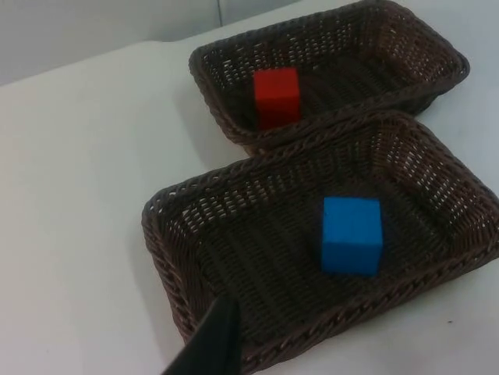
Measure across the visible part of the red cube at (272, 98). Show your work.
Physical size ≈ 4.8 cm
Endpoints: (255, 101), (299, 96)
Apparent size = sqrt((299 - 255)^2 + (101 - 96)^2) = 44 px
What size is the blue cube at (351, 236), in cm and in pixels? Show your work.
Physical size ≈ 6.8 cm
Endpoints: (350, 273), (354, 198)
Apparent size = sqrt((354 - 350)^2 + (273 - 198)^2) = 75 px
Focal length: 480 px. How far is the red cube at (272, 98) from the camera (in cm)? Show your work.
Distance from the camera = focal length * physical size / apparent size = 480 * 4.8 / 44 = 52.4 cm
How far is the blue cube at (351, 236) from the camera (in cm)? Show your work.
Distance from the camera = focal length * physical size / apparent size = 480 * 6.8 / 75 = 43.5 cm
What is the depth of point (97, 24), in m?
0.689
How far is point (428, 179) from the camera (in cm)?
47.2
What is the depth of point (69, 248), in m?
0.490
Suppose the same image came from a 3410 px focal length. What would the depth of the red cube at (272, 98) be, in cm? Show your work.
Distance from the camera = focal length * physical size / apparent size = 3410 * 4.8 / 44 = 372.0 cm
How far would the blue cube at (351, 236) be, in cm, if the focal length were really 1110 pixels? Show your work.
Distance from the camera = focal length * physical size / apparent size = 1110 * 6.8 / 75 = 100.6 cm
